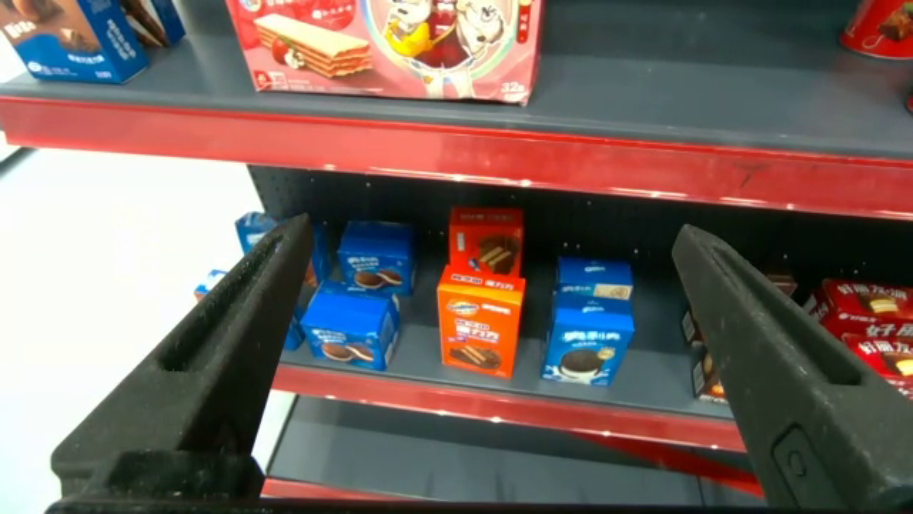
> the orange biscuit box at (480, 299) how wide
102mm.
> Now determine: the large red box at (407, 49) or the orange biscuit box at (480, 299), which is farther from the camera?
The orange biscuit box.
